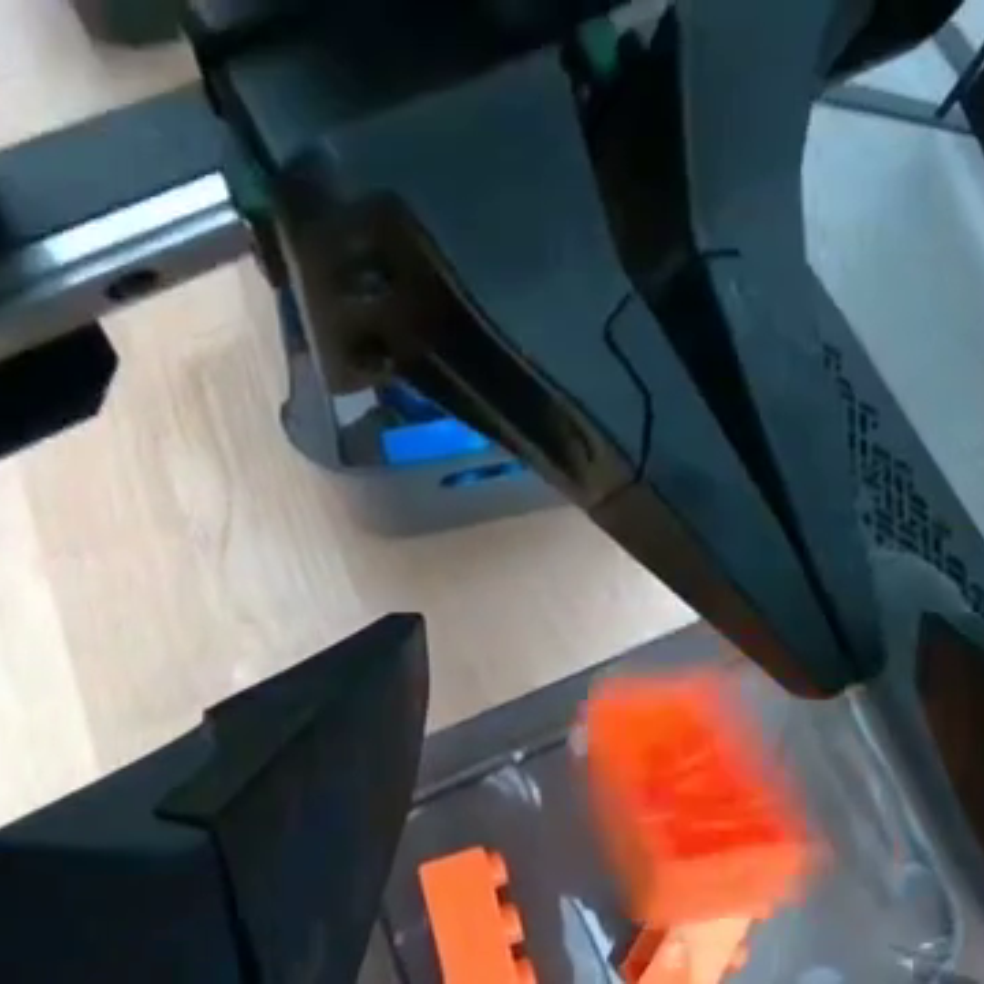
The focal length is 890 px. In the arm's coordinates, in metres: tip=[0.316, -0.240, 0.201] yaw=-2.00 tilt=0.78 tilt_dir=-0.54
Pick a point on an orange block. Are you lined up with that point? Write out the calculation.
Orange block: at (474, 919)
Where the gripper would land if lowered vertically: (559, 799)
Gap right in the picture ~ -0.026 m
Gap up in the picture ~ -0.036 m
Picture right, in the arm's axes = (cos(yaw), sin(yaw)) = (cos(-2.00), sin(-2.00)) = (-0.416, -0.909)
Picture up, in the arm's axes = (-sin(yaw), cos(yaw)) = (0.909, -0.416)
Move = gap right * picture right + gap up * picture up = -0.026 * (-0.416, -0.909) + (-0.036) * (0.909, -0.416) = (-0.022, 0.039) m
Goal = tip + move = (0.316, -0.240) + (-0.022, 0.039) = (0.294, -0.201) m
Length of the move = sqrt((-0.022)**2 + 0.039**2) = 0.045 m
Lined up (within 0.02 m)? 0.045 >= 0.02, so no
